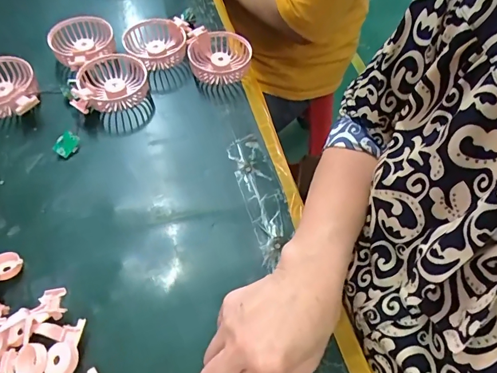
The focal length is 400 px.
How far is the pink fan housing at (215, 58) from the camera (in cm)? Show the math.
Endpoints: (187, 53), (252, 53)
Real span ≈ 9.5 cm
Apparent span = 252 − 187 = 65 px
Distance = focal length × real span ÷ apparent span = 400 × 9.5 ÷ 65 = 58.5 cm
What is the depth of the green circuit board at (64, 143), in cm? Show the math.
Endpoints: (77, 135), (57, 154)
Real span ≈ 3.4 cm
Apparent span = √((77 − 57)² + (154 − 135)²) = 28 px
Distance = focal length × real span ÷ apparent span = 400 × 3.4 ÷ 28 = 48.6 cm
